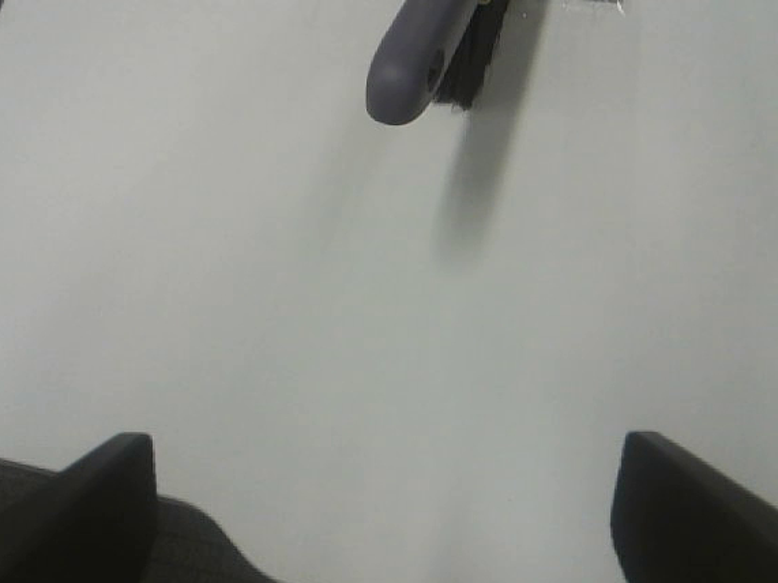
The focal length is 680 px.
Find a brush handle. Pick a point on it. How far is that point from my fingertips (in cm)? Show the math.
Where the fingertips would meet: pixel (387, 480), depth ≈ 12.0 cm
Brush handle: pixel (420, 44), depth ≈ 29.0 cm
Forward = object depth − fingertip depth = 29.0 − 12.0 = 17.0 cm
Right of the fingertips ≈ 1.4 cm
Down from the fingertips ≈ -14.1 cm
Distance = √(forward² + right² + down²) = √(17.0² + 1.4² + (-14.1)²) = 22.1 cm
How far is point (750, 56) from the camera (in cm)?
47.5
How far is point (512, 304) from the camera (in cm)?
37.9
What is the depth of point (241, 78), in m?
0.460
